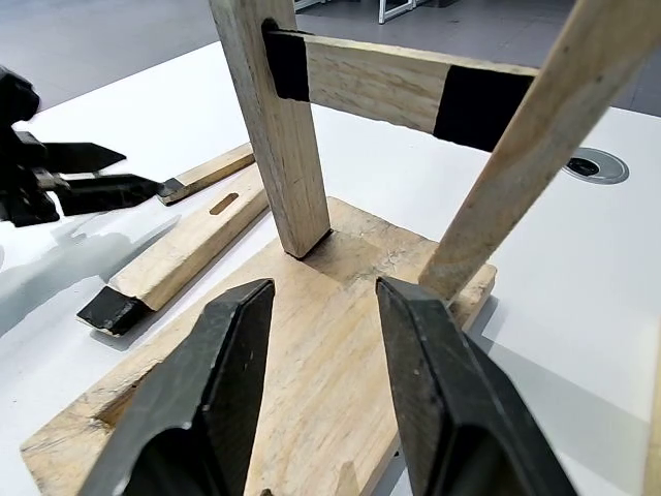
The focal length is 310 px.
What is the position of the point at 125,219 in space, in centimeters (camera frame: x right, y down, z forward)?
(-20.0, -4.7, 30.9)

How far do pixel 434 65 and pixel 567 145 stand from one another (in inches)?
1.84

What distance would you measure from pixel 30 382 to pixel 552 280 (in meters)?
0.359

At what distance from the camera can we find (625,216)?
248 mm

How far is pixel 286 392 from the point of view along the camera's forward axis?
0.162 meters

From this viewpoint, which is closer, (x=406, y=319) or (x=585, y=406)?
(x=406, y=319)

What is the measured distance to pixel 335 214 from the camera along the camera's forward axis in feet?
0.795

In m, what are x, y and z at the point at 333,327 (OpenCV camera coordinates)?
(0.003, 0.035, 0.181)

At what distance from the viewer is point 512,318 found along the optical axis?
20.0 cm

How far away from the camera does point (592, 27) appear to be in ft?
0.227

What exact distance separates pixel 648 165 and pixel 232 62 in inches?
14.47

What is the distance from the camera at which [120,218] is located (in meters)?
0.311

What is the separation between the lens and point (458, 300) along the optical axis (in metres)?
0.182

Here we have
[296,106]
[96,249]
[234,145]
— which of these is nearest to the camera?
[296,106]

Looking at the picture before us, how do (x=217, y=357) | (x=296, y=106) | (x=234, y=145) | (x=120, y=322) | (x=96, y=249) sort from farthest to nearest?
(x=234, y=145) → (x=96, y=249) → (x=120, y=322) → (x=296, y=106) → (x=217, y=357)

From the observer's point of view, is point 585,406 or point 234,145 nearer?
point 585,406

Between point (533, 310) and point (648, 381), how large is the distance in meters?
0.065

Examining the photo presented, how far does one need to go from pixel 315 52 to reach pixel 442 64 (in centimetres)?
5.1

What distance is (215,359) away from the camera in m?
0.062

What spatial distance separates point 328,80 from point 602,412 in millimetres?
211

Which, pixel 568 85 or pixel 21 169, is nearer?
pixel 568 85

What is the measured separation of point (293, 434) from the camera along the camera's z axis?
150mm

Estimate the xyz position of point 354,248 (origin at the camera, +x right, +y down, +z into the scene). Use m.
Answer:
(0.018, -0.013, 0.218)
